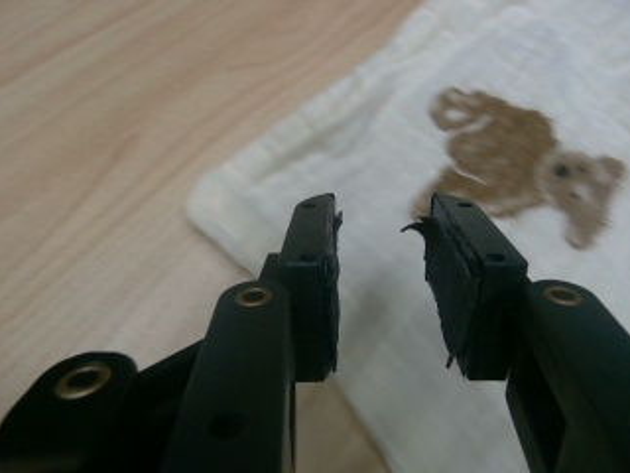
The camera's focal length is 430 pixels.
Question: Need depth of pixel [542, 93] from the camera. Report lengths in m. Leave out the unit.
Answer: 0.160

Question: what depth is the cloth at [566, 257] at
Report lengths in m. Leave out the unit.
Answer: 0.135

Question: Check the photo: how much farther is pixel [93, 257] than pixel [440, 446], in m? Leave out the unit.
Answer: 0.029

